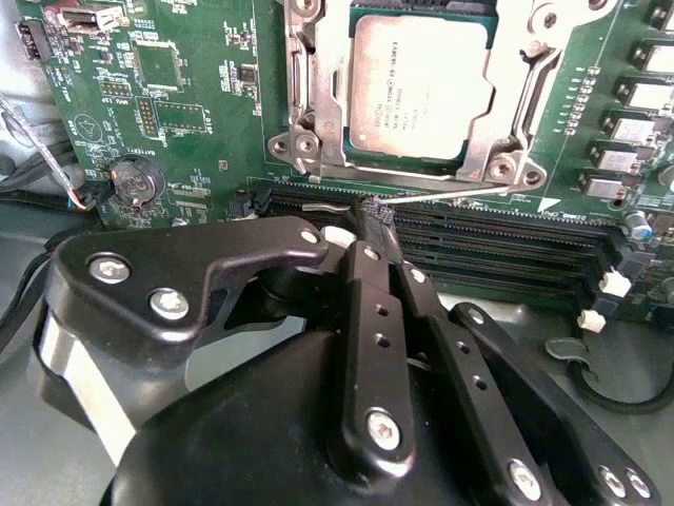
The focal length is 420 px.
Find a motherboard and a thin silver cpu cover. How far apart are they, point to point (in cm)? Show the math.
Motherboard: pixel (511, 120), depth ≈ 13.3 cm
Thin silver cpu cover: pixel (419, 89), depth ≈ 13.1 cm
Offset across the image ≈ 3.1 cm
Depth offset = 13.3 - 13.1 = 0.2 cm
Total distance = √(offset across the image² + depth offset²) = √(3.1² + 0.2²) = 3.1 cm
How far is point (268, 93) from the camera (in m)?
0.149
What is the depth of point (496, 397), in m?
0.082
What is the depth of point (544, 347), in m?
0.175
